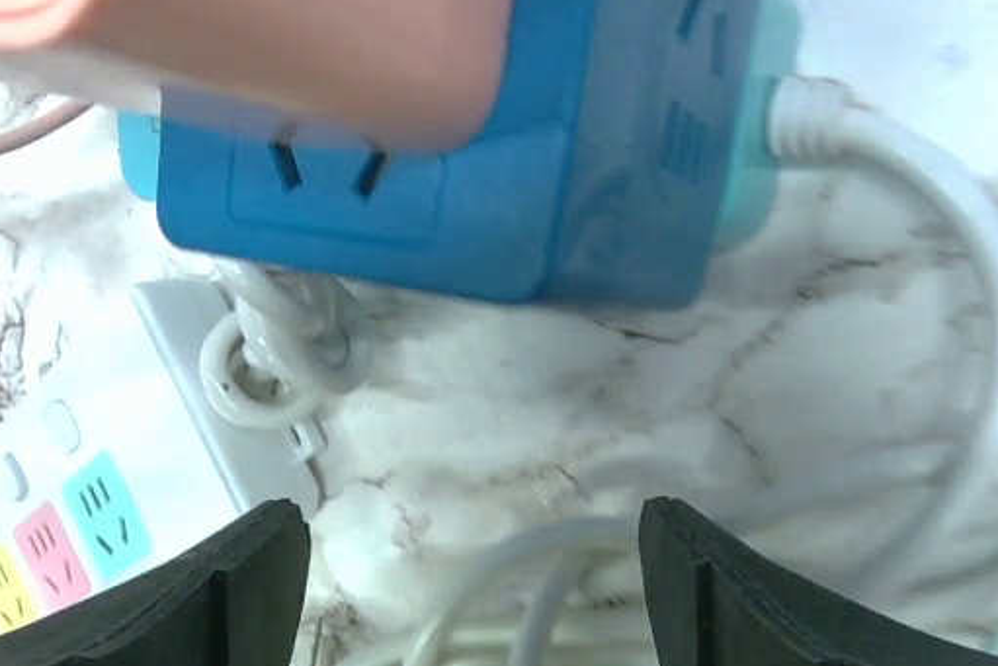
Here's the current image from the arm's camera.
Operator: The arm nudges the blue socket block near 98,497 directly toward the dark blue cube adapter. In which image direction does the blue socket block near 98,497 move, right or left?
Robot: right
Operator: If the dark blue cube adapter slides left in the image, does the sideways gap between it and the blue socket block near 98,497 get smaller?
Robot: yes
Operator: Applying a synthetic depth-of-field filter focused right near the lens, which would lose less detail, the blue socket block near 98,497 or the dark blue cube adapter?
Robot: the dark blue cube adapter
